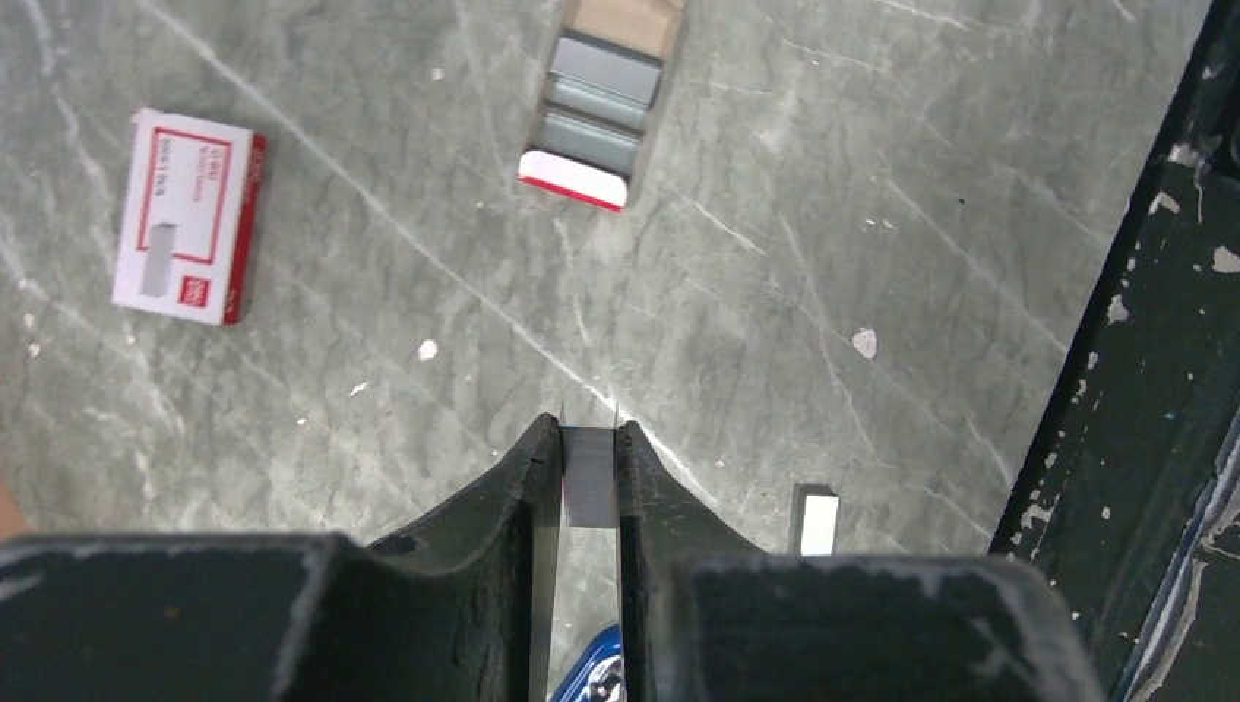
The direct distance between the white-and-red staple box seen at [190, 217] and the desk seen at [907, 220] works out to 0.252 metres.
Physically, the white-and-red staple box seen at [190, 217] is about 0.068 metres in length.
The white-and-red staple box seen at [190, 217] lies at roughly 0.216 metres from the camera.
The distance from the camera to the opened staple tray seen at [597, 110] comes out to 0.216 metres.
